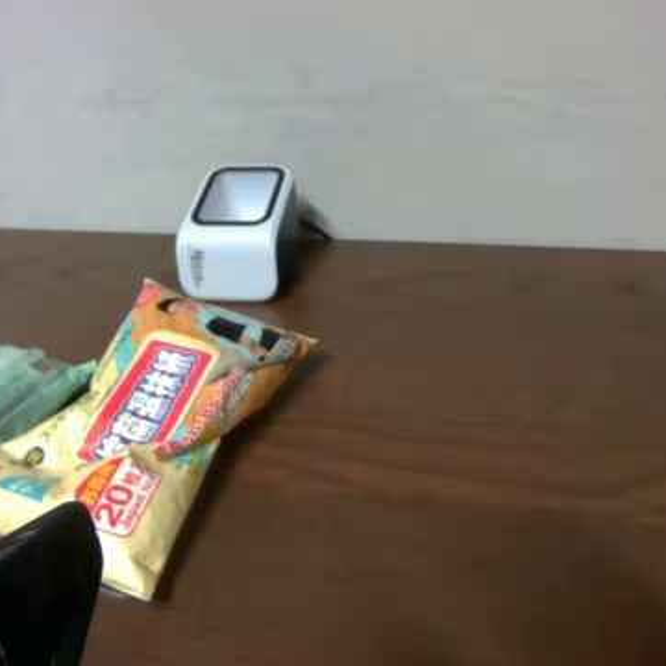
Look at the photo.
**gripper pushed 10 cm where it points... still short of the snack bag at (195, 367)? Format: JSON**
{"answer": true}

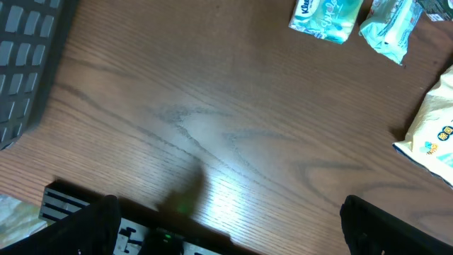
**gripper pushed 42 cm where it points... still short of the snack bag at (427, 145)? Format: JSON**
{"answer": false}

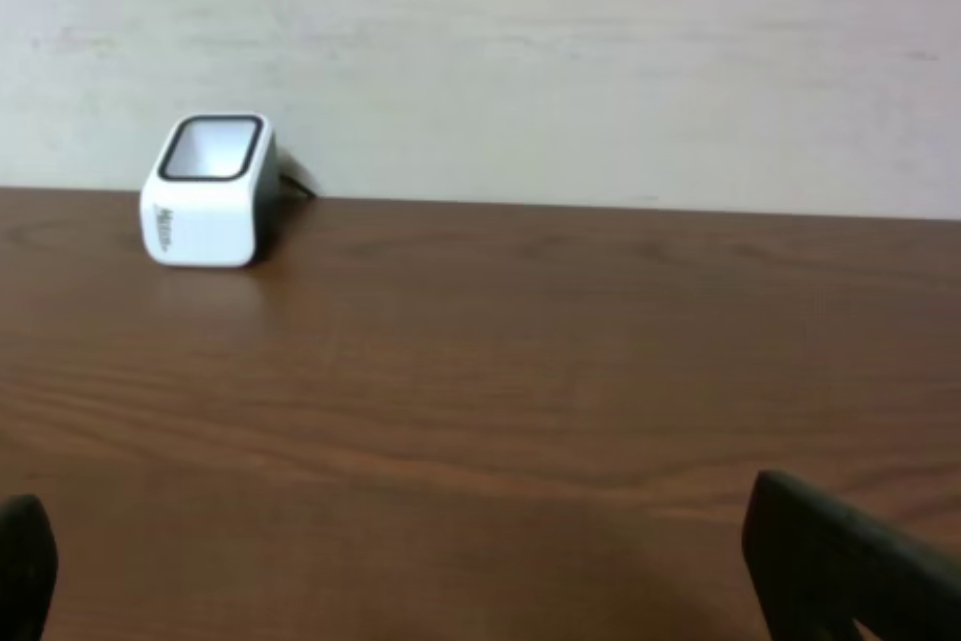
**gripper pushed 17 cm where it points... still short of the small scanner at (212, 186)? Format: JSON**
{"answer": true}

